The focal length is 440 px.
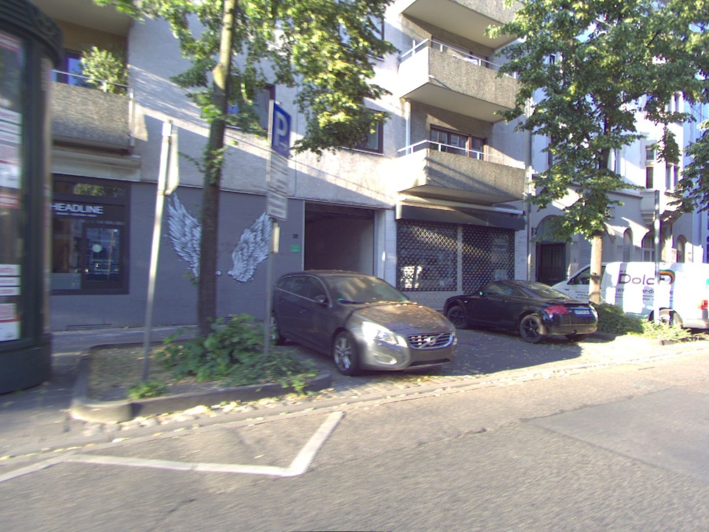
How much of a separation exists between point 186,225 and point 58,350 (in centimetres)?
458

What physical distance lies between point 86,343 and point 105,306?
7.65 feet

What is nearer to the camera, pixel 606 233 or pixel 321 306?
pixel 321 306

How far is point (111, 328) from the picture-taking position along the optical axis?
32.4 ft

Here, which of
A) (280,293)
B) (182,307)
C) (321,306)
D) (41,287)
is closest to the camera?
(41,287)

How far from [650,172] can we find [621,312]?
1551cm

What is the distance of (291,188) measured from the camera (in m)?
12.6

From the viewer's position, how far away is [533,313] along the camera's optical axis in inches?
386

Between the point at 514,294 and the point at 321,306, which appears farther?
the point at 514,294

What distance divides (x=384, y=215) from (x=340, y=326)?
325 inches

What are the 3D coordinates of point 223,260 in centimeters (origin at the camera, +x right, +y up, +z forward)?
(-352, 16, 1157)

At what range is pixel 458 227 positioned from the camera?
1614 centimetres

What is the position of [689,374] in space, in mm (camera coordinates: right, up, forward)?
(5181, -1615, 6888)

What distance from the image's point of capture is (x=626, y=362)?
783 centimetres

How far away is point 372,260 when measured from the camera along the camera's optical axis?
47.9 ft

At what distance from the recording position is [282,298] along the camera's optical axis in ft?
27.5

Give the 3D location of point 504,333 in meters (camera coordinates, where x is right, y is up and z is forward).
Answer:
(3.58, -1.55, 10.53)

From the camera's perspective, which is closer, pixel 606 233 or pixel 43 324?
pixel 43 324

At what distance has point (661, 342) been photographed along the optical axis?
393 inches

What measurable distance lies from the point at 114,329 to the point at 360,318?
6.41 meters

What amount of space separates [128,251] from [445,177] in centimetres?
929

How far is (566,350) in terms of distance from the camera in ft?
29.1

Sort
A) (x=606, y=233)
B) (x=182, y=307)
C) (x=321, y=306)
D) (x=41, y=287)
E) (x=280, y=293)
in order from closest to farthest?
(x=41, y=287)
(x=321, y=306)
(x=280, y=293)
(x=182, y=307)
(x=606, y=233)
